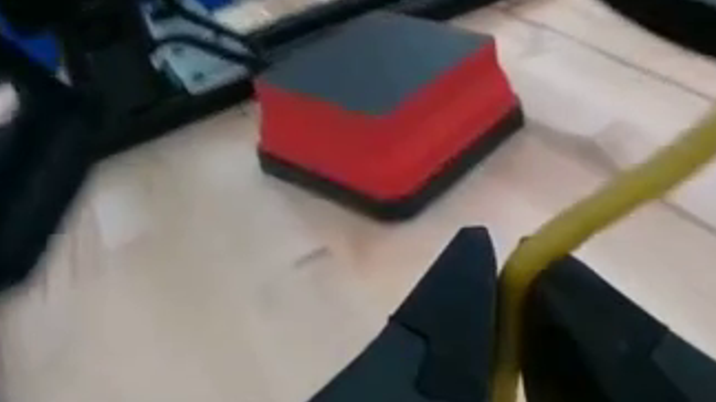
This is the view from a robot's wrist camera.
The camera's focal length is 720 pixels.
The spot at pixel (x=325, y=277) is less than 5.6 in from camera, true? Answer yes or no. no
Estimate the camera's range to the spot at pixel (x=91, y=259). 14.8 in
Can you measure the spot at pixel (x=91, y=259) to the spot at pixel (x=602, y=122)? 10.7 in
